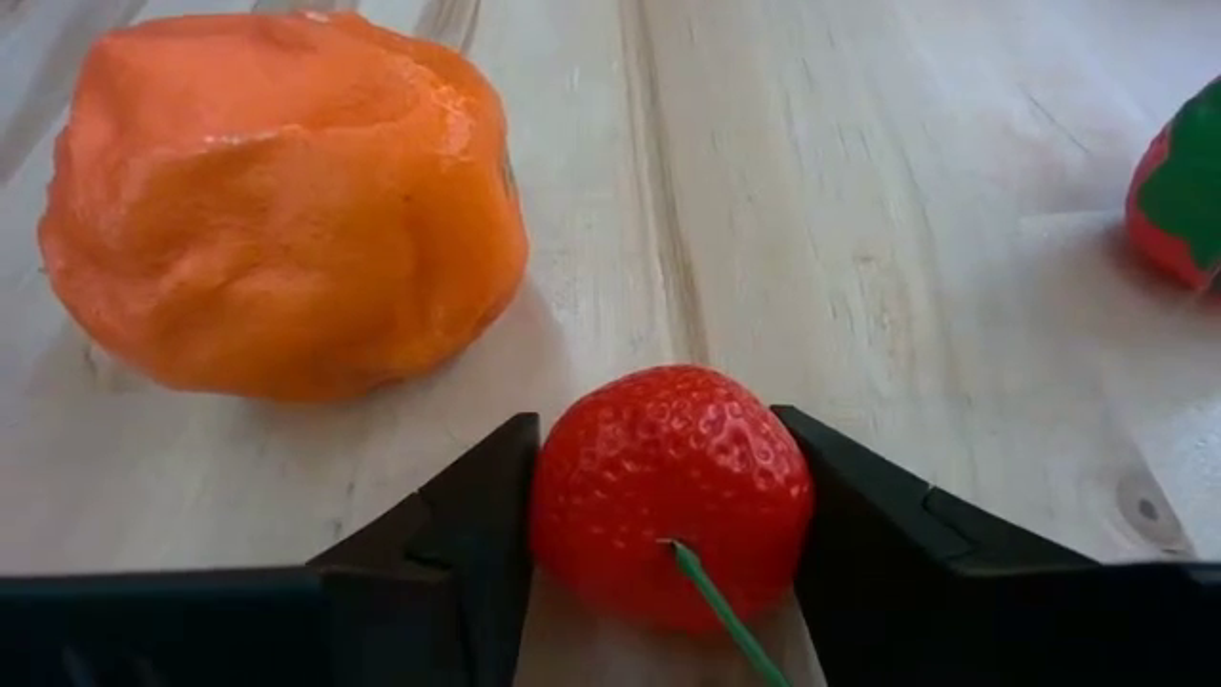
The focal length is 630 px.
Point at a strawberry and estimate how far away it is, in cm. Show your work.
Position in the image: (672, 460)
Edges: (635, 621), (708, 371)
Apparent size = √((708 - 635)² + (621 - 371)²) = 260 px
Actual size ≈ 3.5 cm
Distance from the camera = focal length × actual size / apparent size = 630 × 3.5 / 260 = 8.5 cm
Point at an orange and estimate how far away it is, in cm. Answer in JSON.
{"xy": [281, 231], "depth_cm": 8.5}
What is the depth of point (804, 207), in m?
0.146
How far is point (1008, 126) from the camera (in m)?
0.156
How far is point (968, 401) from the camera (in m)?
0.115
